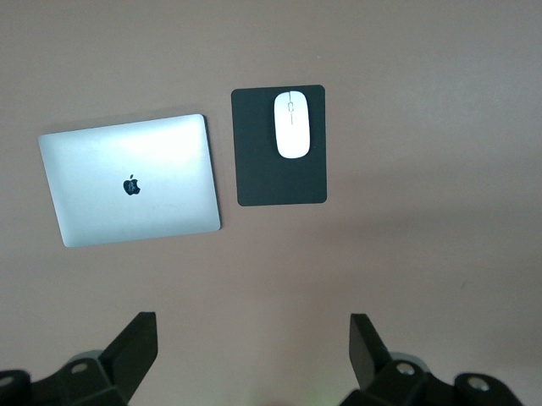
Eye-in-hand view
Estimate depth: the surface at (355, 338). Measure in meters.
0.144 meters
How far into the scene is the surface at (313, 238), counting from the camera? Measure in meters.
0.622 meters
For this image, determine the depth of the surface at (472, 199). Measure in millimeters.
604 millimeters
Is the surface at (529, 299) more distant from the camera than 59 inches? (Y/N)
N
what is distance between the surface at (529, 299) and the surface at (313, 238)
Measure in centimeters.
44.2 centimeters
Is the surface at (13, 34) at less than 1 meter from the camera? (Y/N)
Y
